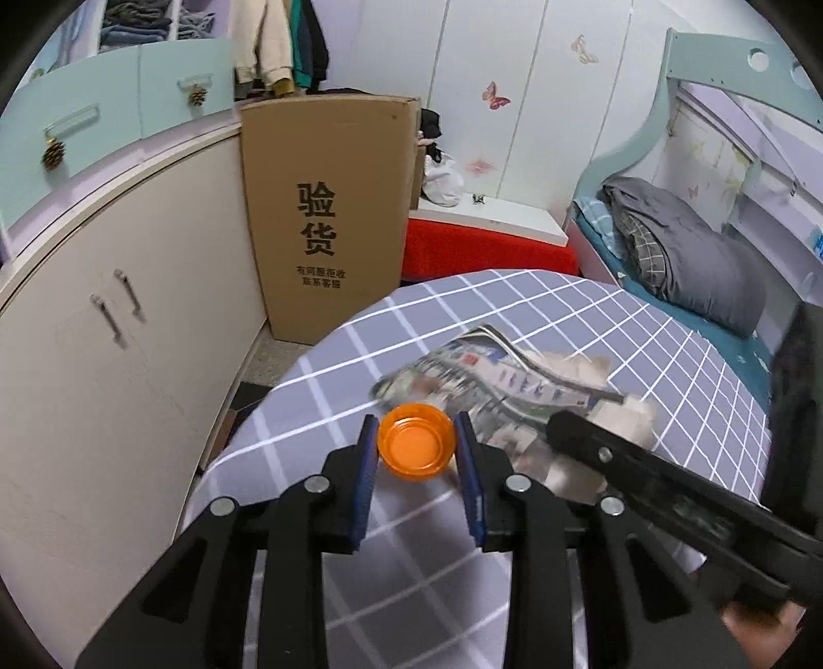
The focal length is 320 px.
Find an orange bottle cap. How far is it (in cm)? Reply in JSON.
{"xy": [416, 449], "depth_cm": 11.3}
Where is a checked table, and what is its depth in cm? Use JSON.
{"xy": [591, 304], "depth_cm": 28.4}
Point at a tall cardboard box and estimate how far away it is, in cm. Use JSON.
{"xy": [329, 216], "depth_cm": 77.5}
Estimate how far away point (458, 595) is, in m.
0.112
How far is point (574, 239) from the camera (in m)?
1.309
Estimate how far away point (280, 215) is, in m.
0.771
